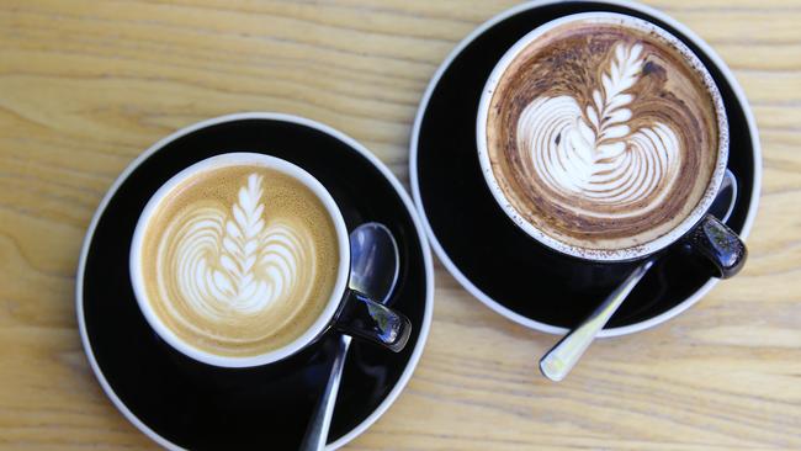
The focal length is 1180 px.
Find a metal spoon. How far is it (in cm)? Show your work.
Pixel: (614, 300)
Opposite edges: (542, 373), (735, 184)
Apparent size = √((735 - 542)² + (373 - 184)²) = 270 px
Real size ≈ 11.0 cm
Distance = focal length · real size / apparent size = 1180 · 11.0 / 270 = 48.1 cm
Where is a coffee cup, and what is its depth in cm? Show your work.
Pixel: (250, 264)
Opposite edges: (139, 222), (410, 325)
Apparent size = √((410 - 139)² + (325 - 222)²) = 290 px
Real size ≈ 11.6 cm
Distance = focal length · real size / apparent size = 1180 · 11.6 / 290 = 47.2 cm
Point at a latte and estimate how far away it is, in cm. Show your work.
Pixel: (603, 133)
Opposite edges: (487, 148), (723, 118)
Apparent size = √((723 - 487)² + (148 - 118)²) = 238 px
Real size ≈ 9.9 cm
Distance = focal length · real size / apparent size = 1180 · 9.9 / 238 = 49.1 cm
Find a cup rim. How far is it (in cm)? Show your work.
Pixel: (589, 250)
Opposite edges: (498, 63), (705, 213)
Apparent size = √((705 - 498)² + (213 - 63)²) = 256 px
Real size ≈ 10.4 cm
Distance = focal length · real size / apparent size = 1180 · 10.4 / 256 = 47.9 cm
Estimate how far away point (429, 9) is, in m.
0.538
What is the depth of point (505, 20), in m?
0.517
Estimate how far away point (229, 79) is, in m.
0.533
